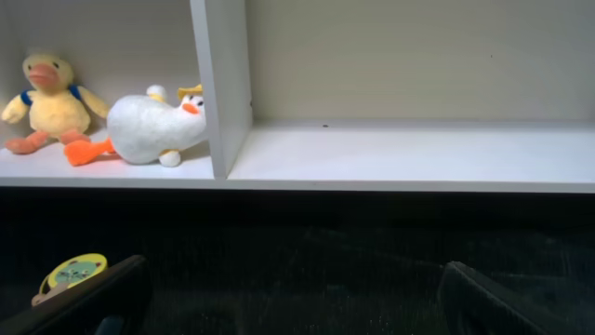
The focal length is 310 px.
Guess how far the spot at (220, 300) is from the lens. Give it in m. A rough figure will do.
0.28
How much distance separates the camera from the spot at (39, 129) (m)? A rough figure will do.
0.39
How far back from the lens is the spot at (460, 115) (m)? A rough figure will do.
0.46
